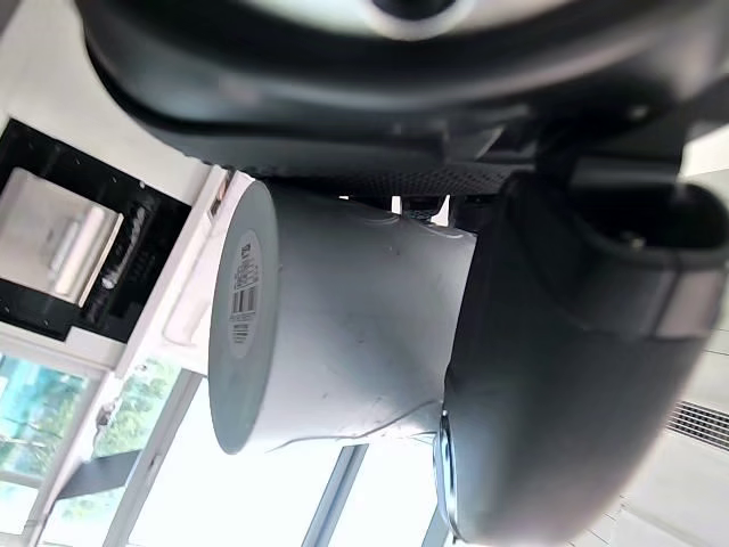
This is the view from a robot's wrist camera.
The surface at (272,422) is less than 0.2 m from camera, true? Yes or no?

yes

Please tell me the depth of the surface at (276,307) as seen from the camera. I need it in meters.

0.067

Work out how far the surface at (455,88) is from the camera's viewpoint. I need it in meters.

0.044

